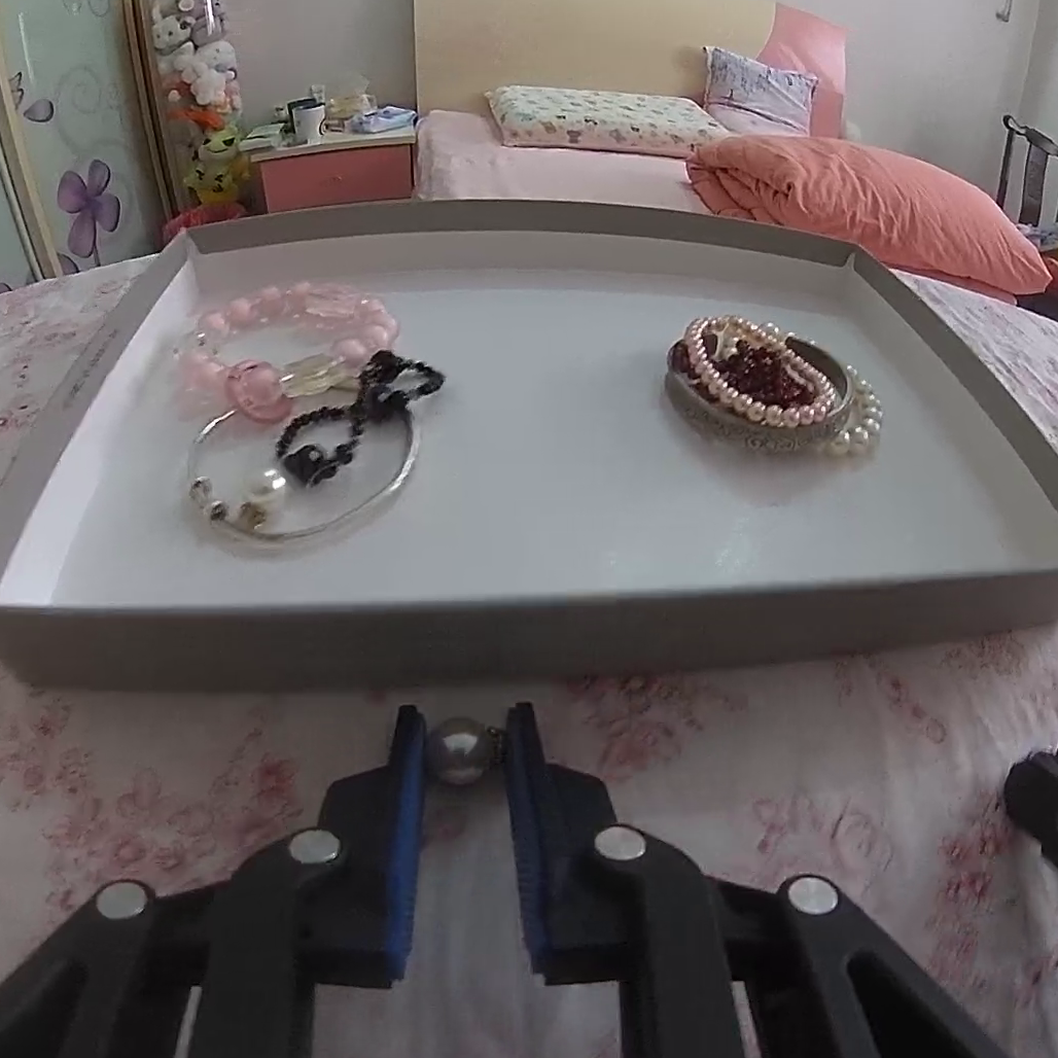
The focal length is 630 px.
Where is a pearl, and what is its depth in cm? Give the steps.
Location: (459, 752)
Edges: (446, 785), (474, 720)
Span in the image = sqrt((474 - 446)^2 + (785 - 720)^2) = 71 px
Real span ≈ 1.4 cm
Depth = focal length * real span / span in the image = 630 * 1.4 / 71 = 12.4 cm
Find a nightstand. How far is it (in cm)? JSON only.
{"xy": [351, 167], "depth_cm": 148.3}
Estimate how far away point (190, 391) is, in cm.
20.2
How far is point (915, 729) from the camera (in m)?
0.124
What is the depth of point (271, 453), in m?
0.180
